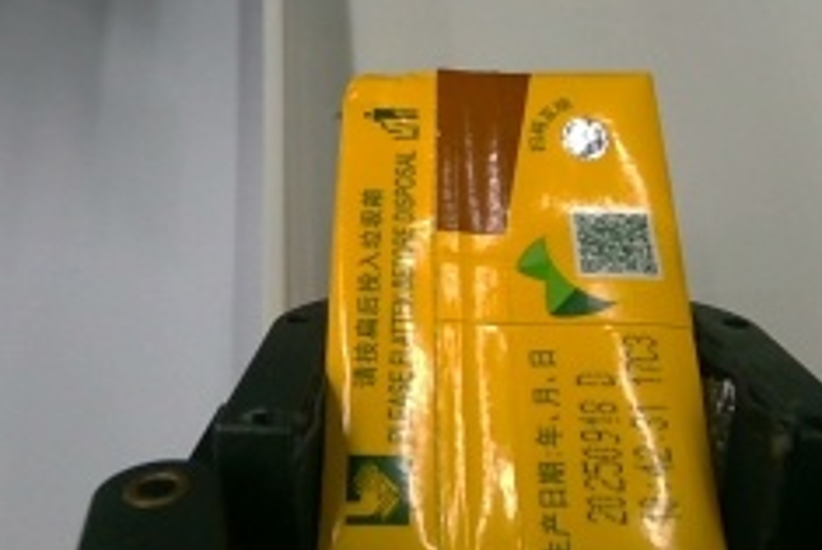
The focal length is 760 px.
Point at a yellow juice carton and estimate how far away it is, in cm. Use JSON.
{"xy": [519, 506], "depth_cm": 7.4}
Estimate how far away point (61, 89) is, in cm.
23.7
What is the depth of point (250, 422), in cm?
7.1
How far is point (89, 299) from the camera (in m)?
0.207
